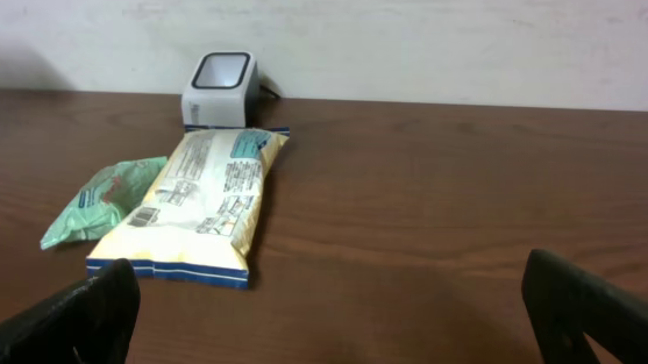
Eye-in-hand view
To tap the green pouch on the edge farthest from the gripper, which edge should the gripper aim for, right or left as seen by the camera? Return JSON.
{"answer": "left"}

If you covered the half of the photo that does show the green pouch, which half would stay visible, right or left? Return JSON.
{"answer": "right"}

